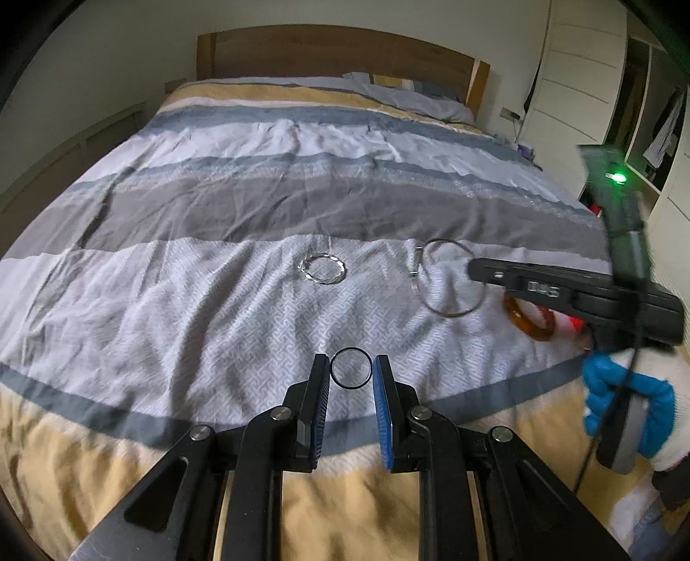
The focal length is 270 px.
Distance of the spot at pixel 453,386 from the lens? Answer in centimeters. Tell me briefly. From where the picture was taken, the spot at pixel 453,386 is about 17.8 centimeters away.
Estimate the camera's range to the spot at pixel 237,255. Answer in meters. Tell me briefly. Seen from the camera, the spot at pixel 237,255 lies at a depth of 0.236 meters.
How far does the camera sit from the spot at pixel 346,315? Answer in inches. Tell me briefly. The spot at pixel 346,315 appears at a camera distance of 8.2 inches.
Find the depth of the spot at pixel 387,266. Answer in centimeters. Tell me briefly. From where the picture was taken, the spot at pixel 387,266 is about 25.6 centimeters away.
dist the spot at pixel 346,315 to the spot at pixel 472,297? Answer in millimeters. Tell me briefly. distance from the spot at pixel 346,315 to the spot at pixel 472,297 is roughly 128 millimeters
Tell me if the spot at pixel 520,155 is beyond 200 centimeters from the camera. no
